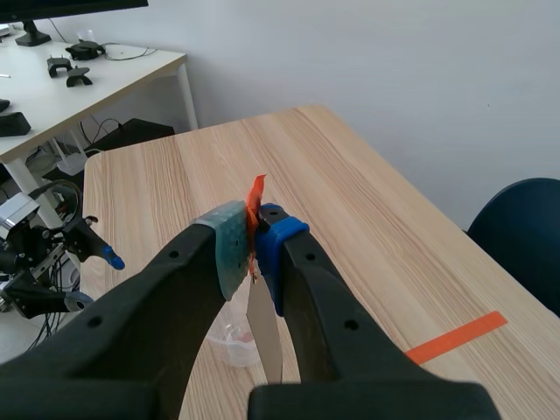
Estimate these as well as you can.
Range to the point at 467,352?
about 42.6 cm

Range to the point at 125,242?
about 57.8 cm

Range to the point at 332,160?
about 73.3 cm

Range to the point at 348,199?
about 64.2 cm

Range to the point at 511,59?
about 80.5 cm

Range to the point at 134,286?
about 7.4 cm

